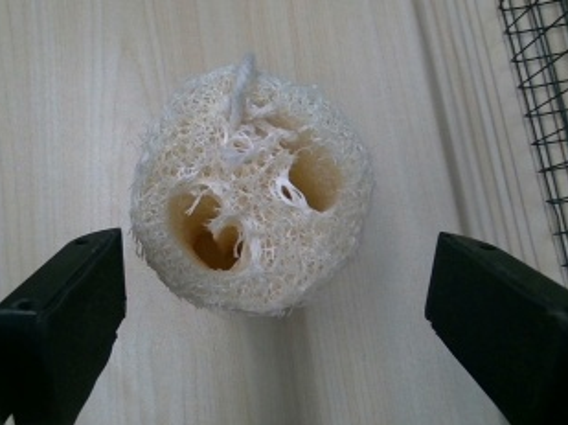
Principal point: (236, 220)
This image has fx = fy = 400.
Input: Give the 3D coordinates of the loofah relative to the camera origin, in mm, with the axis convention x forward, y left, z up.
Output: (99, -4, 8)
